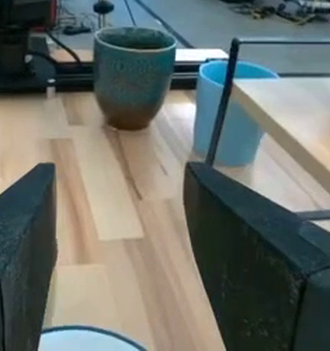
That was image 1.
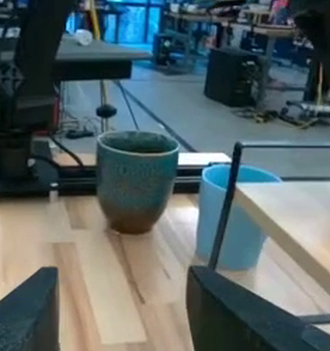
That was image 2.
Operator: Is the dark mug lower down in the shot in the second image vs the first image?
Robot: Yes
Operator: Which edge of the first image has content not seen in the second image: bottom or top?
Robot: Bottom
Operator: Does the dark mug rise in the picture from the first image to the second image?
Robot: No
